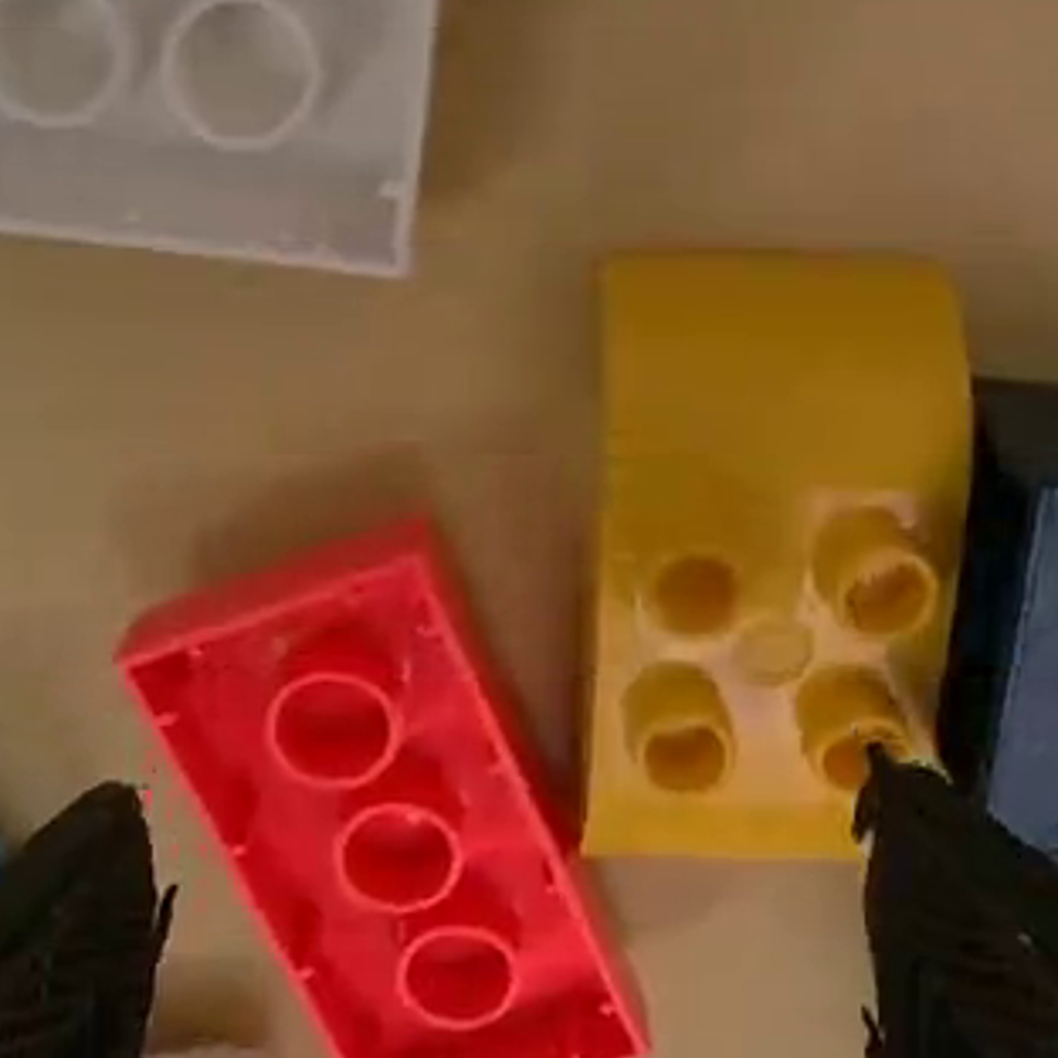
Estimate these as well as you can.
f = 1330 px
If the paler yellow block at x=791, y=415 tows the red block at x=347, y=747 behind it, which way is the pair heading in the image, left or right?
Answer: right
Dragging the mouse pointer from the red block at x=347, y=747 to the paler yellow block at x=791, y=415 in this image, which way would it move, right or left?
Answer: right
